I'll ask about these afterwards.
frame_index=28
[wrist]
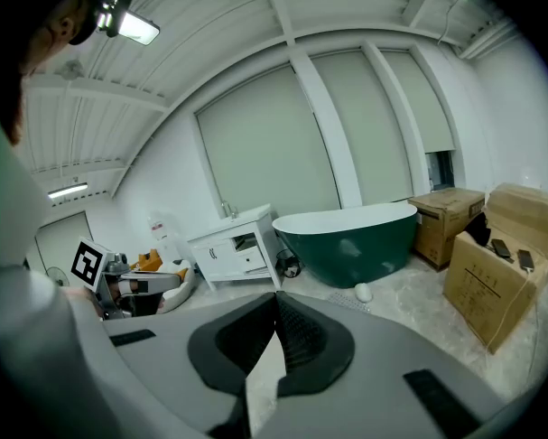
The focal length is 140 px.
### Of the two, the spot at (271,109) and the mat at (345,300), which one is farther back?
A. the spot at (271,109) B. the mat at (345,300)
A

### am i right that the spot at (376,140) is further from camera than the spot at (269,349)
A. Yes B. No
A

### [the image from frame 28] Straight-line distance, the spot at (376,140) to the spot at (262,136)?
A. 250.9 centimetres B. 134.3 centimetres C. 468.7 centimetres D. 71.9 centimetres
B

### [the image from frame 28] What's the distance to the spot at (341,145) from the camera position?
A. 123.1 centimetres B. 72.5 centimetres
A

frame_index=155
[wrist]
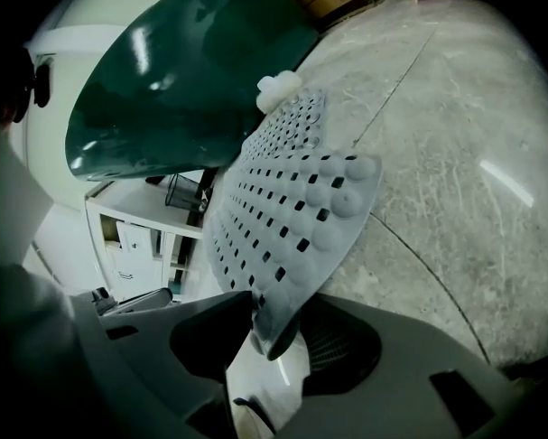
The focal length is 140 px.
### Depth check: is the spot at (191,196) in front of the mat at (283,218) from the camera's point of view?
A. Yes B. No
B

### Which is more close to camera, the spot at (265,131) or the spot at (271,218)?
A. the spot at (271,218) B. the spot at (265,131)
A

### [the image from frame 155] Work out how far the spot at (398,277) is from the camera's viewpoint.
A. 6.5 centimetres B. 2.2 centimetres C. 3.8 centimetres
A

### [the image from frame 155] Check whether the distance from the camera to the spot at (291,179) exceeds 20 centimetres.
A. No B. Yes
A

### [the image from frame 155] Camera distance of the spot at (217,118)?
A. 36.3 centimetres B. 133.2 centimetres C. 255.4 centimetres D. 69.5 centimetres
A

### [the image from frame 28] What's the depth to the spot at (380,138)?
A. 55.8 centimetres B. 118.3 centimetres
B

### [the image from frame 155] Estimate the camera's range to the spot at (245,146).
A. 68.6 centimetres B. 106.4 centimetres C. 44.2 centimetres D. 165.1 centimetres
C

